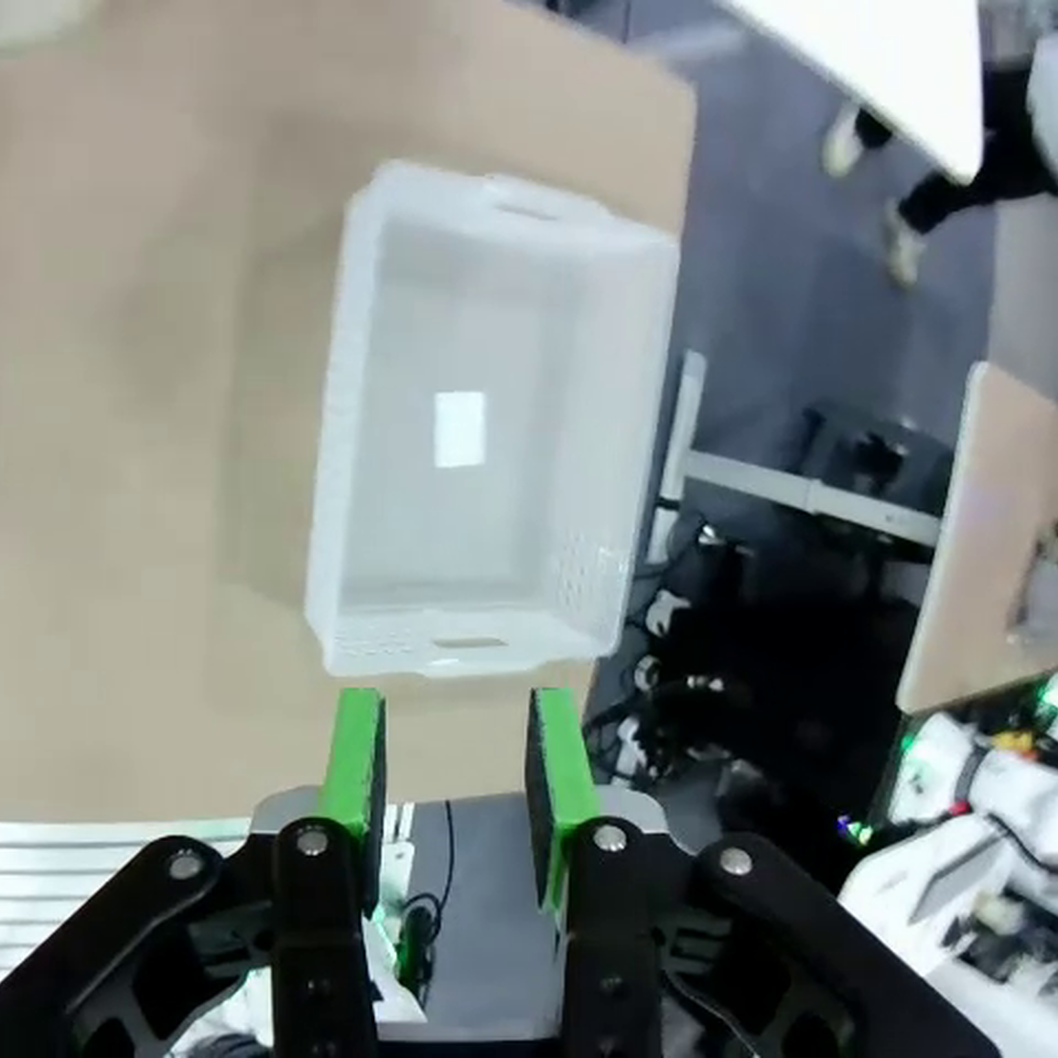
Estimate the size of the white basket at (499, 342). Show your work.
Actual size ~ 29.7 cm
Edges: (452, 675), (520, 182)
Size in pixels = sqrt((520 - 452)**2 + (675 - 182)**2) = 498 px
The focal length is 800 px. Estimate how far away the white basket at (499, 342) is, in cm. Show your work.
Depth = focal length * actual size / size in pixels = 800 * 29.7 / 498 = 47.7 cm
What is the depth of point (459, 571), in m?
0.553
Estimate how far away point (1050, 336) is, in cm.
271.7
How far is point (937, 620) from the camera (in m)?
1.132
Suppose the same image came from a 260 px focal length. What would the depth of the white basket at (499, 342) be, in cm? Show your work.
Depth = focal length * actual size / size in pixels = 260 * 29.7 / 498 = 15.5 cm
